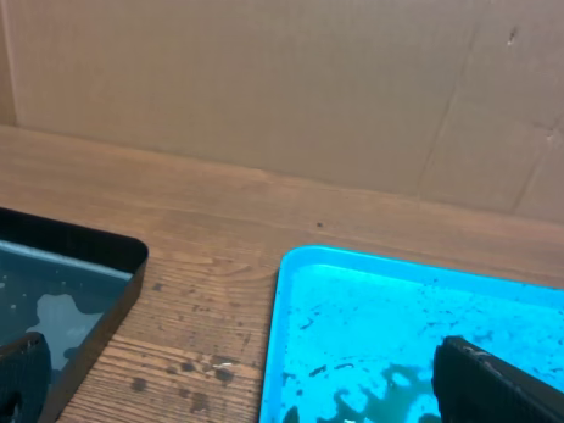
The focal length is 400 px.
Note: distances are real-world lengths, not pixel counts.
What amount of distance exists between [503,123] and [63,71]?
0.641 m

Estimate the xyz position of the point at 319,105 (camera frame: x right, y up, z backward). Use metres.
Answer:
(0.052, 0.150, -0.571)

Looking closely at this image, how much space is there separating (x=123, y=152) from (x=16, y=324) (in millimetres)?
366

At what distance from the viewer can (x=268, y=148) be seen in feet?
1.984

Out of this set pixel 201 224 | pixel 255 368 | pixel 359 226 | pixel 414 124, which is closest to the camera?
pixel 255 368

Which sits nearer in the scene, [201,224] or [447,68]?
[201,224]

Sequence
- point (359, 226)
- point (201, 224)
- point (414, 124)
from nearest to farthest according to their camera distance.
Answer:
point (201, 224)
point (359, 226)
point (414, 124)

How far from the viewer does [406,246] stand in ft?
1.596

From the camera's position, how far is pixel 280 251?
1.426 ft

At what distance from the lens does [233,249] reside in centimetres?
42.4

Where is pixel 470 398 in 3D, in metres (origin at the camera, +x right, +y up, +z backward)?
(0.039, -0.039, -0.085)

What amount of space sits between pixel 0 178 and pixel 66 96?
0.189m

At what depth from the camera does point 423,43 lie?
52.7cm

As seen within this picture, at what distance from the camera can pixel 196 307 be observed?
1.106 ft

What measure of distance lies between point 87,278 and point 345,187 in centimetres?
39.7

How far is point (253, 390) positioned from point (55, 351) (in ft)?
0.476

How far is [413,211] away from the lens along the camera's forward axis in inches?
22.58

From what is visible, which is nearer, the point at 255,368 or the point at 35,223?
the point at 255,368

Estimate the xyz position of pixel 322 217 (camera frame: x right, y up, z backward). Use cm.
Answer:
(5.0, -0.8, -51.6)

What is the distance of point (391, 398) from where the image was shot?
29.1 centimetres

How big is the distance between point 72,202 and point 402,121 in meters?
0.449

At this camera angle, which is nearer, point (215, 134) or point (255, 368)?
point (255, 368)

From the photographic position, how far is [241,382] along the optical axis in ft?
0.926
